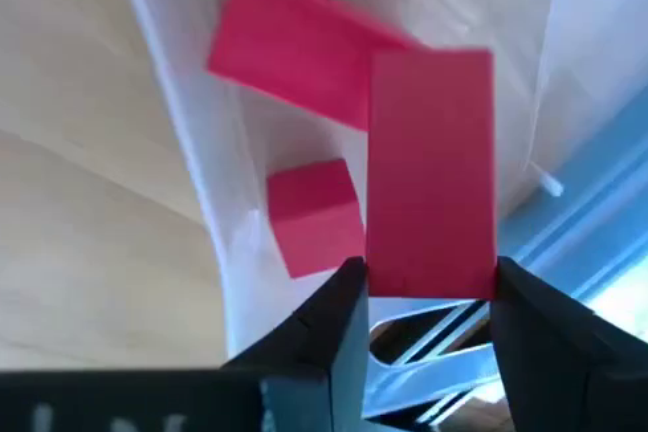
What's the grasp width for the red block at pixel (x=431, y=134)? A rough figure will do. About 29 millimeters
What does the red block at pixel (x=431, y=134) measure lengthwise? A rough figure will do. About 57 millimeters
